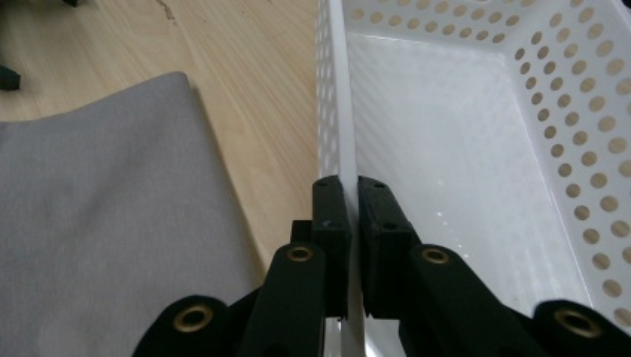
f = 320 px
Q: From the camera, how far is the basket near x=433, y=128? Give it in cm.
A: 22.8 cm.
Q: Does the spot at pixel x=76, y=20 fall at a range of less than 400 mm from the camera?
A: Yes.
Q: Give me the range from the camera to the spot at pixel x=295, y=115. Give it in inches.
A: 9.3 in.
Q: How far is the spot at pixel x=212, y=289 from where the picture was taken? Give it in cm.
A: 16.2 cm.
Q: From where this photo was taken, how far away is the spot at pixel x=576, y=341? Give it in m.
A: 0.049 m.
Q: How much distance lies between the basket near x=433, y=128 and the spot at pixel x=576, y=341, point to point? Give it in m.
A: 0.194 m.
